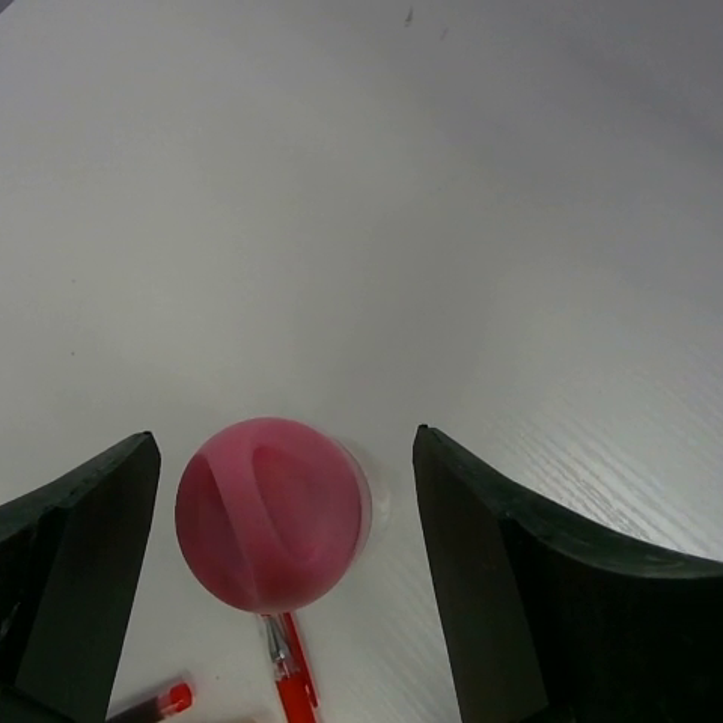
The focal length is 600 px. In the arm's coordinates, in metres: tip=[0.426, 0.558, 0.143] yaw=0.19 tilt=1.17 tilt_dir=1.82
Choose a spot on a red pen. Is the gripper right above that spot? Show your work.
Red pen: pixel (291, 671)
Spot straight below the gripper: (284, 442)
Error right in the picture ≈ -0.016 m
Error up in the picture ≈ -0.071 m
Picture right, in the arm's axes = (cos(yaw), sin(yaw)) = (cos(0.19), sin(0.19)) = (0.982, 0.189)
Picture up, in the arm's axes = (-sin(yaw), cos(yaw)) = (-0.189, 0.982)
Move = error right × picture right + error up × picture up = -0.016 × (0.982, 0.189) + (-0.071) × (-0.189, 0.982) = (-0.002, -0.073) m
New position = tip + move = (0.426, 0.558) + (-0.002, -0.073) = (0.424, 0.485) m
Length of the move = √((-0.002)² + (-0.073)²) = 0.073 m
Lined up (within 0.02 m)? 0.073 ≥ 0.02, so no
